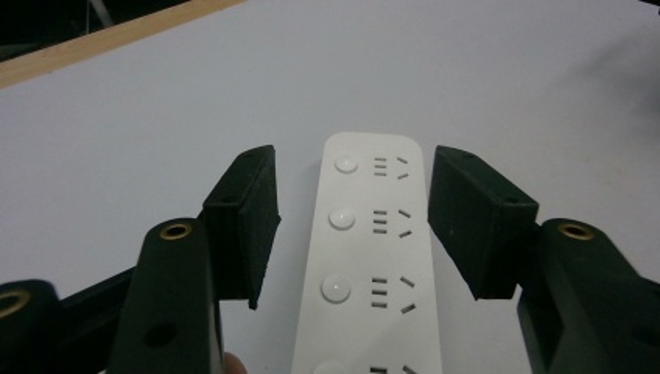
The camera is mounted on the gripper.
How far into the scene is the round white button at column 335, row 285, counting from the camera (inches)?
I'd estimate 6.8 inches.
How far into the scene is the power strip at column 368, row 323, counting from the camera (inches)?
I'd estimate 6.4 inches.
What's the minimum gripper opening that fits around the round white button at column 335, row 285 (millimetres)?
I'd estimate 14 millimetres.
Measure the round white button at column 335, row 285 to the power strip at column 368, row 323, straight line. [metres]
Straight line: 0.024 metres.
